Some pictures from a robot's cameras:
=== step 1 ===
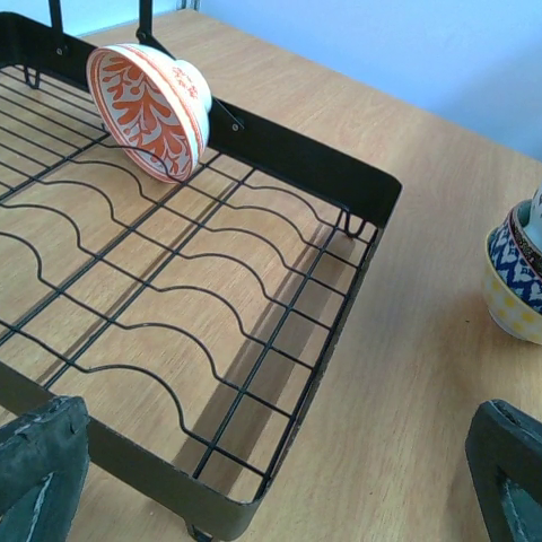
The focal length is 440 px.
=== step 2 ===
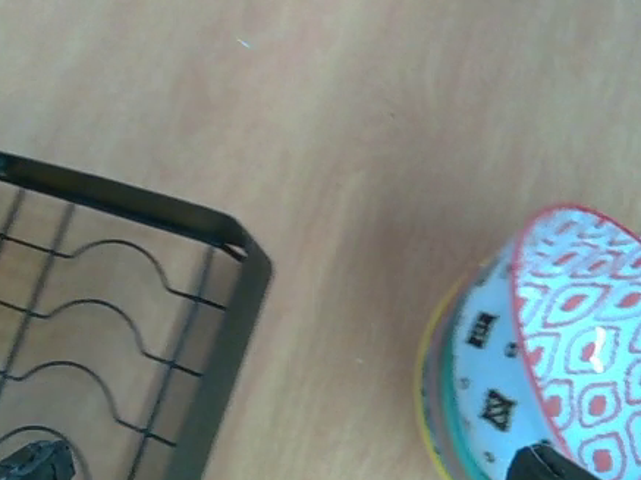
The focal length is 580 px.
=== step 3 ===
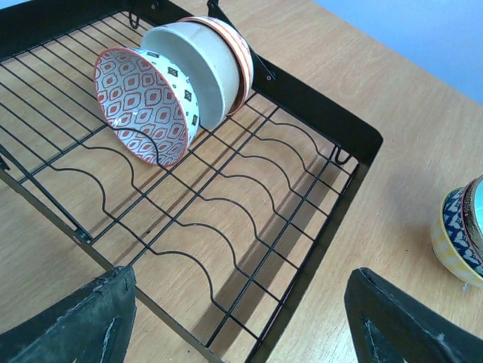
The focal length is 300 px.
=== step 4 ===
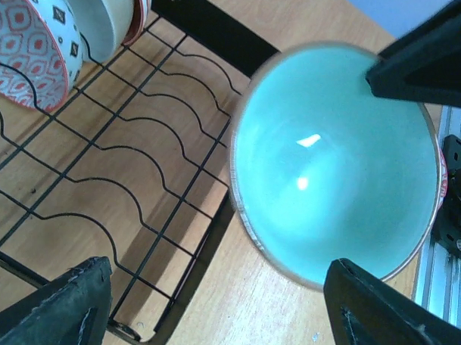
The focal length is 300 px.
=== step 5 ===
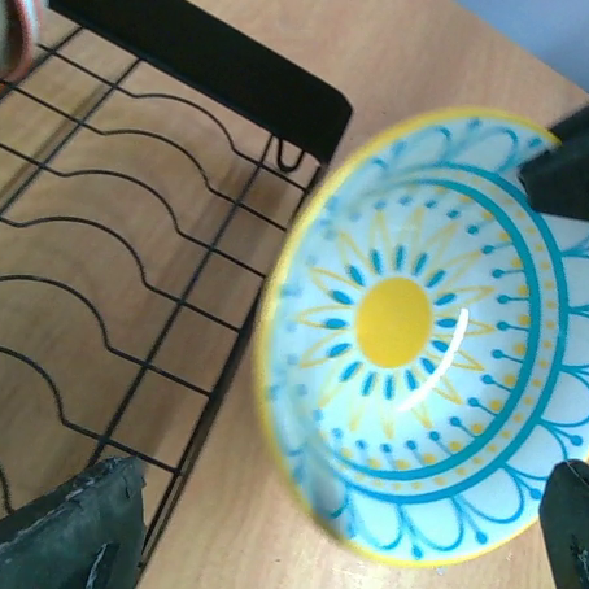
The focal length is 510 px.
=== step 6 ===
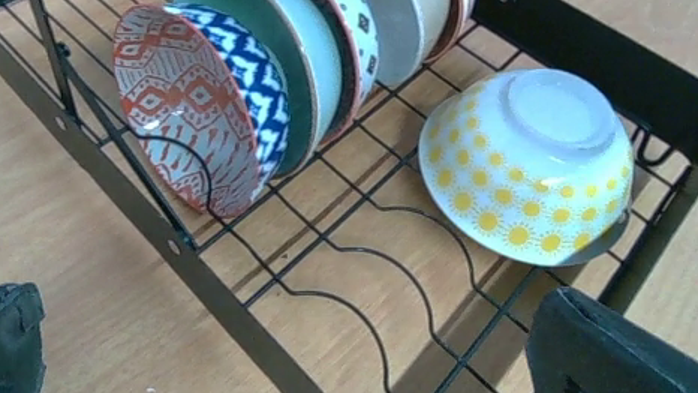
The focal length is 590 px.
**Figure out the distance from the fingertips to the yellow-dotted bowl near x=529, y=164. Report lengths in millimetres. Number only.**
227

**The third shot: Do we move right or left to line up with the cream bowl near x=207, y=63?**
left

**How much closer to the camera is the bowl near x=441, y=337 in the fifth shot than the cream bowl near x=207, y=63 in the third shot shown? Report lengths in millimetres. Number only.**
91

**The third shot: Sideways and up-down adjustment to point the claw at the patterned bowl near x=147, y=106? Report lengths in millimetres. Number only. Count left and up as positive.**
[+106, +2]

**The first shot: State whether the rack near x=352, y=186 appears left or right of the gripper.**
right

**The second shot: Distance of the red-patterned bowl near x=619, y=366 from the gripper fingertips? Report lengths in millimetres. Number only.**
175

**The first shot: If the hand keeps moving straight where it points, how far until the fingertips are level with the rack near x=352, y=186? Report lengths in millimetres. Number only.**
317

